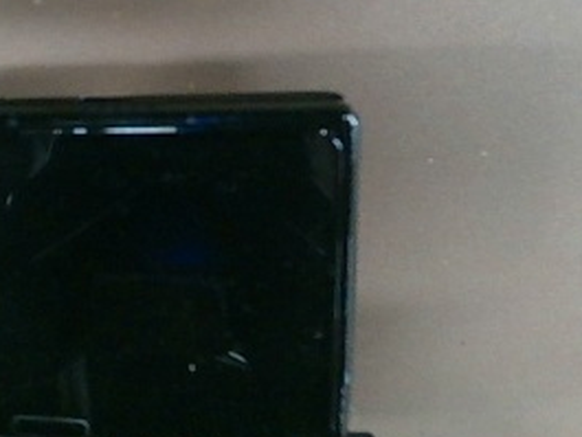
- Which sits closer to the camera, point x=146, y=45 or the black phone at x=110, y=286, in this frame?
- The black phone at x=110, y=286
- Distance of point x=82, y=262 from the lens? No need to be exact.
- Roughly 12 cm
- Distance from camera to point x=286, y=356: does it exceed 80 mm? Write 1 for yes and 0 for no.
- 1
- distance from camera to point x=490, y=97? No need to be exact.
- Roughly 18 cm
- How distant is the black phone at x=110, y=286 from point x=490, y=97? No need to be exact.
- Roughly 9 cm
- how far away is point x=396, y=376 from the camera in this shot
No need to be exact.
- Roughly 20 cm
